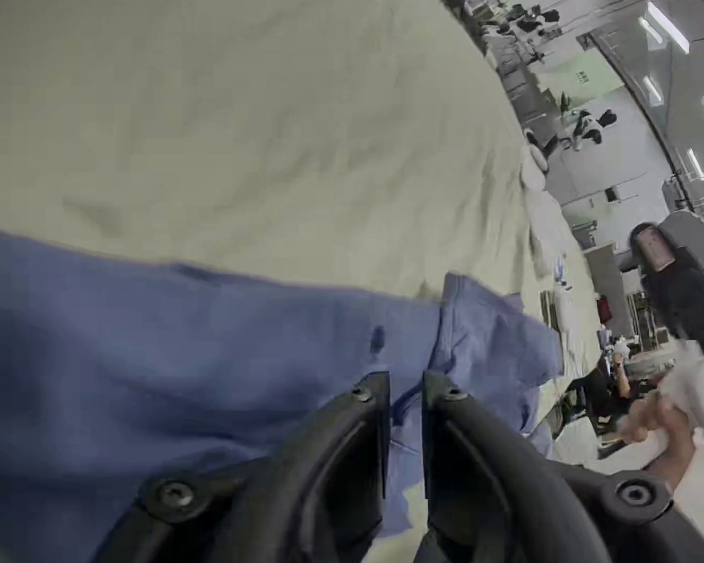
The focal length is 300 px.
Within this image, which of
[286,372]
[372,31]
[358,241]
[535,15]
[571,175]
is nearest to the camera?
[286,372]

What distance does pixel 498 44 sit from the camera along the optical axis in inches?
119.02

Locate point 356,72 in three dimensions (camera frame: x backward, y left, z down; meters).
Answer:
(-0.247, 0.003, -0.201)

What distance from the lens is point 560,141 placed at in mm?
3079

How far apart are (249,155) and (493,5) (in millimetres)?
7379

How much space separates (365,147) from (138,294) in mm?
203

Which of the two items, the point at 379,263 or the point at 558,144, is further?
the point at 558,144

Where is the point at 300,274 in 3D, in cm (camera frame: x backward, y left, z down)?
(-17.7, 3.0, -0.4)

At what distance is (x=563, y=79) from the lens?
337.8 centimetres

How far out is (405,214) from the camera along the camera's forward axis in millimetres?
259

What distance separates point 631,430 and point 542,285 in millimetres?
389

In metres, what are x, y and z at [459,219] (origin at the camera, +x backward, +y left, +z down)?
(-0.327, -0.123, -0.070)

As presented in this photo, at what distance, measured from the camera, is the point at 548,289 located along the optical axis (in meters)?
0.534

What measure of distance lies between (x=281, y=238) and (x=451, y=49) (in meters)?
0.656

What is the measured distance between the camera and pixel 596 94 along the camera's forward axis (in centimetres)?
297.8

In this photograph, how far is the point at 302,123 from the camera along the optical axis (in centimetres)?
19.4

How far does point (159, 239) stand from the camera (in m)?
0.125

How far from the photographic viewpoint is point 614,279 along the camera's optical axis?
8.302ft

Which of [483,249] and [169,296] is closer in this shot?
[169,296]

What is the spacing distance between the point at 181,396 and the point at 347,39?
332mm

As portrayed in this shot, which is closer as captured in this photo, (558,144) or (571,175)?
(558,144)

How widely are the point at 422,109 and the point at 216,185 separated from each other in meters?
0.290

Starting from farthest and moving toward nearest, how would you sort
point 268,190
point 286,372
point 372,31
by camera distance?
point 372,31 > point 268,190 > point 286,372
